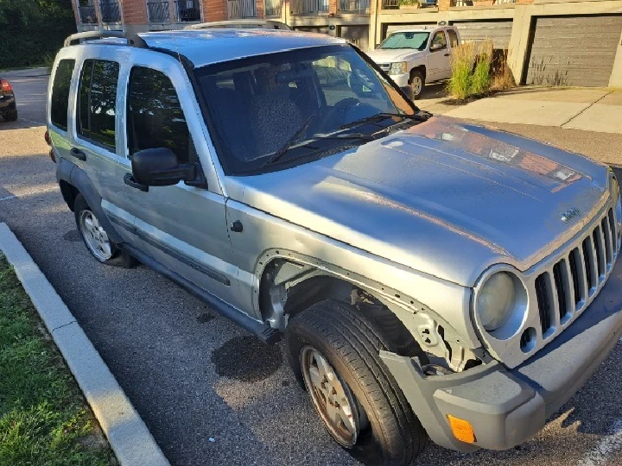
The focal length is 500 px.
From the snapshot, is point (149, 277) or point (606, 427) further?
point (149, 277)

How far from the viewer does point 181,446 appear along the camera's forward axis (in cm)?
270

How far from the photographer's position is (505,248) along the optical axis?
2.01 meters

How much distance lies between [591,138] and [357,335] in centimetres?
814

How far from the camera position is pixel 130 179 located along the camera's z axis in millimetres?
3395

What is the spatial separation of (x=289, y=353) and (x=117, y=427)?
980 millimetres

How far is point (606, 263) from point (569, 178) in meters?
0.48

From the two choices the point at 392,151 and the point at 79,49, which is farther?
the point at 79,49

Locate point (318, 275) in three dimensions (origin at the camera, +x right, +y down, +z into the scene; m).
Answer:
(0.04, 0.21, 2.48)

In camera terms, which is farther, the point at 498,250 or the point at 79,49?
the point at 79,49

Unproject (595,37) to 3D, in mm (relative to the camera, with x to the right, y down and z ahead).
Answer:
(8192, -5631, 14477)

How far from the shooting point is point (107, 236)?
4.48m

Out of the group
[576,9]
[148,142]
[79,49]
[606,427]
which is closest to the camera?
[606,427]

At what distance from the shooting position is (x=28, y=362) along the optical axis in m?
3.25

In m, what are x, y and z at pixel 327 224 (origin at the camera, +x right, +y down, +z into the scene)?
(0.08, -0.04, 2.25)

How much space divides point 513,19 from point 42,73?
23531mm

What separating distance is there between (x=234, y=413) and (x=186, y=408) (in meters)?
0.30

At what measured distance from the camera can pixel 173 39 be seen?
341 centimetres

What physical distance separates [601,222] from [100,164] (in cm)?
341

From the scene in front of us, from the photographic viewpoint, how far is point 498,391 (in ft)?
6.08

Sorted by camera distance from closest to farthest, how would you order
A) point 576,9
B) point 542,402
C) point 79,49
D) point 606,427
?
1. point 542,402
2. point 606,427
3. point 79,49
4. point 576,9

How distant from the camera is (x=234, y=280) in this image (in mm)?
2895

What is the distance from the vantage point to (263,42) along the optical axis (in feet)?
10.9
